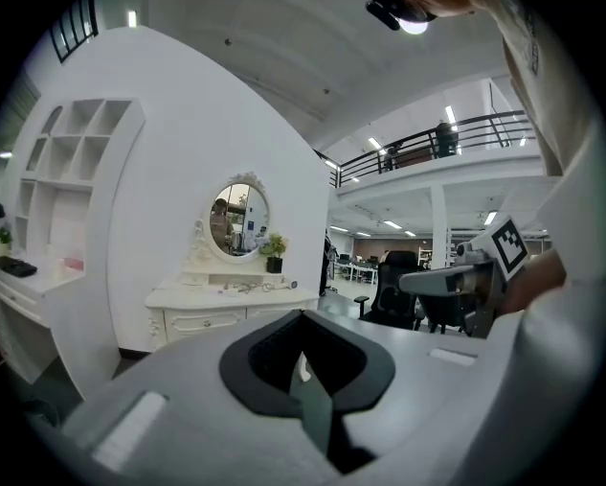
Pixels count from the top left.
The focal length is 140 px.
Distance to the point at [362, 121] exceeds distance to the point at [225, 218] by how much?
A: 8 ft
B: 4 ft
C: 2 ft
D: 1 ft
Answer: A: 8 ft
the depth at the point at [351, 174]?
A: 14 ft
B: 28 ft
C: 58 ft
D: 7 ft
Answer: A: 14 ft
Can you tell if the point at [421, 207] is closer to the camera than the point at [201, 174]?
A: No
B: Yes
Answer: A: No
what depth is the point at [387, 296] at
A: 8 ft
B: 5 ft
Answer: B: 5 ft
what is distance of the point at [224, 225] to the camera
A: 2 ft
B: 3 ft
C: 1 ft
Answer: B: 3 ft
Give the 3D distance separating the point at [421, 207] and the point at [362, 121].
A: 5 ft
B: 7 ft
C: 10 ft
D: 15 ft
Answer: C: 10 ft
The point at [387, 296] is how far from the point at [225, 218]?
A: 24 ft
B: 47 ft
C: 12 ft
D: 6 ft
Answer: D: 6 ft
